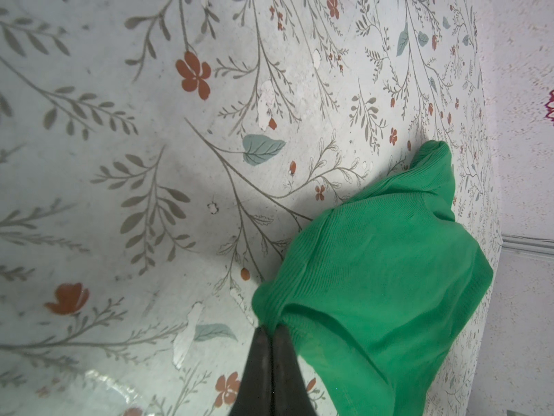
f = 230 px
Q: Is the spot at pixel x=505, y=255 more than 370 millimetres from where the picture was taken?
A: yes
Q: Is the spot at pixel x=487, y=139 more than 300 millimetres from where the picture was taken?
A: yes
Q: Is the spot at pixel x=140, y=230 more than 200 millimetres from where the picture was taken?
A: no
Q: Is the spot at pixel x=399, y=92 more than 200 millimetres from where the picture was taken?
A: yes
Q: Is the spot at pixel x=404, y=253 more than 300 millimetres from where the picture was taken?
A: no
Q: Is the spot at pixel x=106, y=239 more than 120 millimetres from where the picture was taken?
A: no
